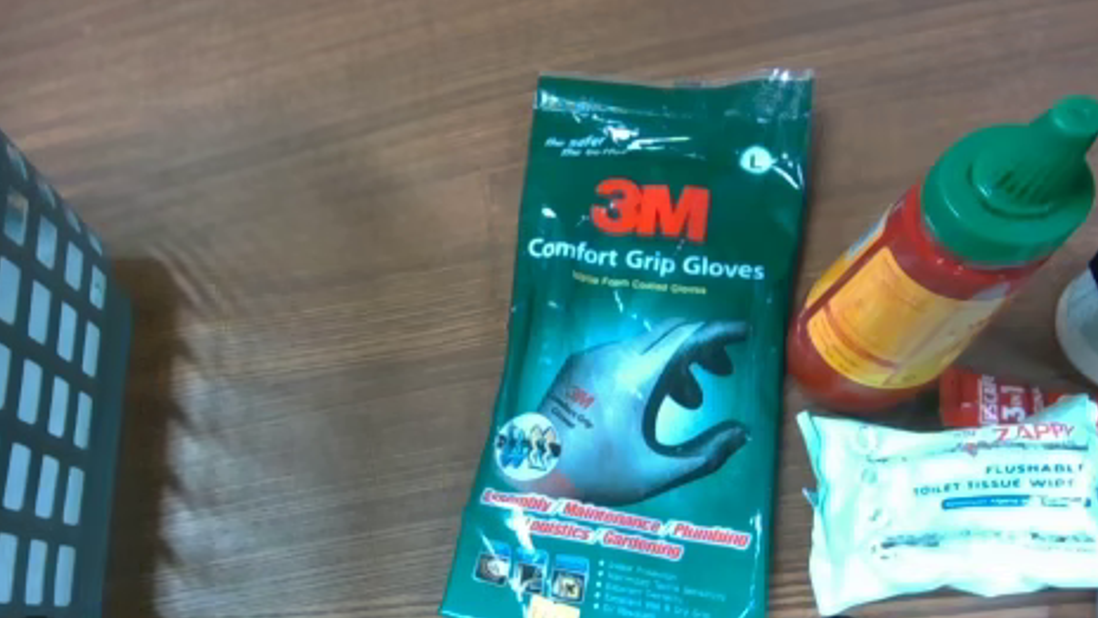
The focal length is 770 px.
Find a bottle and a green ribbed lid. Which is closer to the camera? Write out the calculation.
Bottle: at (902, 301), depth ≈ 25.9 cm
Green ribbed lid: at (1006, 192), depth ≈ 21.2 cm
Comparison: 21.2 < 25.9
Answer: green ribbed lid
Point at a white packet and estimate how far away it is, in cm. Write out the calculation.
Pixel: (987, 512)
Edges: (981, 429), (993, 594)
Size in the image = sqrt((993 - 981)^2 + (594 - 429)^2) = 165 px
Physical size ≈ 6.5 cm
Distance = focal length * physical size / size in the image = 770 * 6.5 / 165 = 30.3 cm
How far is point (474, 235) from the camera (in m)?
0.41
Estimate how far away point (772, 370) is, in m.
0.35
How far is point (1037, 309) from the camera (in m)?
0.35
